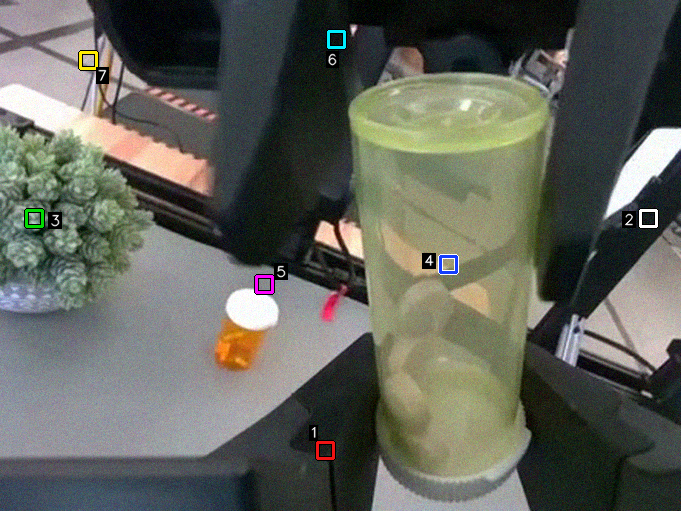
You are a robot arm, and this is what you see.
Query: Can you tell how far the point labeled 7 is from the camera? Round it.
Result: 2.75 m
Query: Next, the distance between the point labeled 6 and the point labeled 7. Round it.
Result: 3.12 m
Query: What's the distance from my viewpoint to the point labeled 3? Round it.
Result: 0.36 m
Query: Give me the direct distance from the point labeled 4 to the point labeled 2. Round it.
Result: 0.56 m
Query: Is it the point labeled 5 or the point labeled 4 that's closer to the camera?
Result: The point labeled 4
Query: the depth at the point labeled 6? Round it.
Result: 0.09 m
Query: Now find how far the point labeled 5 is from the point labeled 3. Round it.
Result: 0.26 m
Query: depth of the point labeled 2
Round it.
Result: 0.51 m
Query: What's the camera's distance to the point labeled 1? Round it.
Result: 0.06 m
